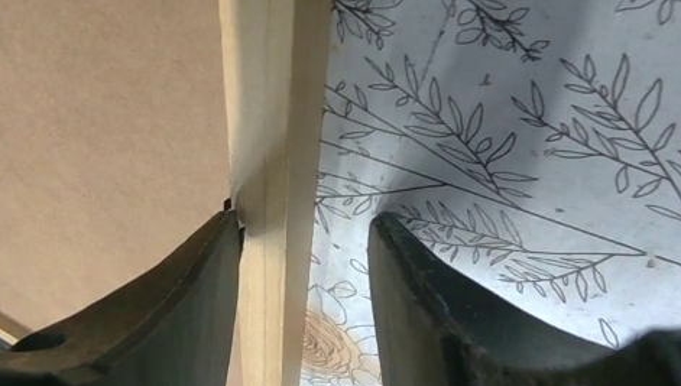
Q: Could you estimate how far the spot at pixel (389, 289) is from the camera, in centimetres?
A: 11.0cm.
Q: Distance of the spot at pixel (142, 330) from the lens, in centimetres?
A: 7.8cm.
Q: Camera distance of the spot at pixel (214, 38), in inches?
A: 4.9in.
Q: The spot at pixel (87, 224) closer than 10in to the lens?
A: Yep.
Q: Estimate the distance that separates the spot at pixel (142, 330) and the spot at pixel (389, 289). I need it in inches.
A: 1.8in.
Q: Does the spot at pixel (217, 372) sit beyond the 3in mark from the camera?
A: Yep.
